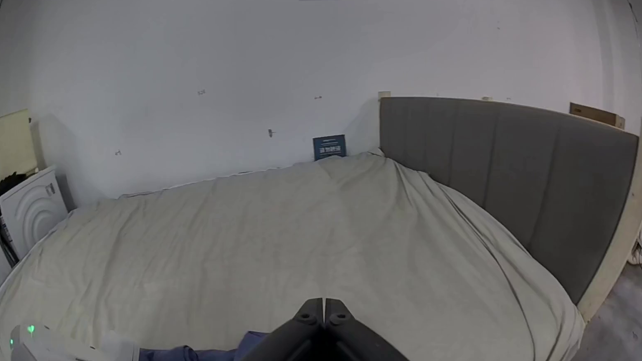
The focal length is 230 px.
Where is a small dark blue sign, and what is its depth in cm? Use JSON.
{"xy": [332, 145], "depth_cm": 125.6}
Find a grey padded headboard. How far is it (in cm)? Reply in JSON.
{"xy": [522, 164], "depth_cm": 36.2}
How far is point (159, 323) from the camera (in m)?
0.323
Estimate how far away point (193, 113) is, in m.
1.045
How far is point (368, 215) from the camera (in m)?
0.602
